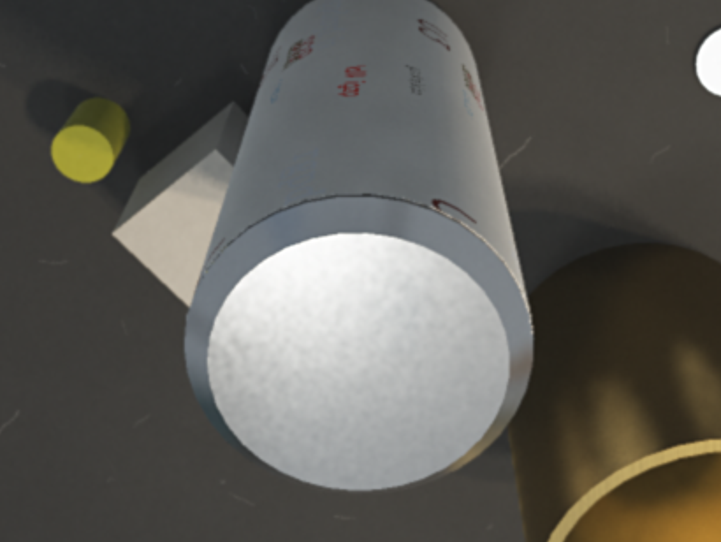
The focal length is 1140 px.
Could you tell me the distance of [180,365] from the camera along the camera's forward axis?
0.330 meters

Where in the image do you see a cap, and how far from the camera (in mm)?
(90, 139), 277 mm

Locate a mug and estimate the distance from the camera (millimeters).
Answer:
(688, 525), 314 millimeters

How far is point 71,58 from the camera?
0.289 m

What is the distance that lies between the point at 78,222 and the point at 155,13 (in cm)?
6.2

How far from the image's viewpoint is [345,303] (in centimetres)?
16.6

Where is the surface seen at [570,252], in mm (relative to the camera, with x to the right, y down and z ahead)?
(58, -5, 311)

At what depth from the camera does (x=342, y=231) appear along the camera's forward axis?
161 millimetres

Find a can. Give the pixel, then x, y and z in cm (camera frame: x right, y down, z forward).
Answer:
(363,257), at (0.0, -0.2, 16.3)

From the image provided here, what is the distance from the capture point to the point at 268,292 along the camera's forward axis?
0.166m

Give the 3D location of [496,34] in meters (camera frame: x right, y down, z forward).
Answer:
(0.034, -0.059, 0.283)

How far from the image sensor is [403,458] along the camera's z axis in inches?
7.04

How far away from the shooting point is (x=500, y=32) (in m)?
0.283

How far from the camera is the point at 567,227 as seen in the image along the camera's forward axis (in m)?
0.307
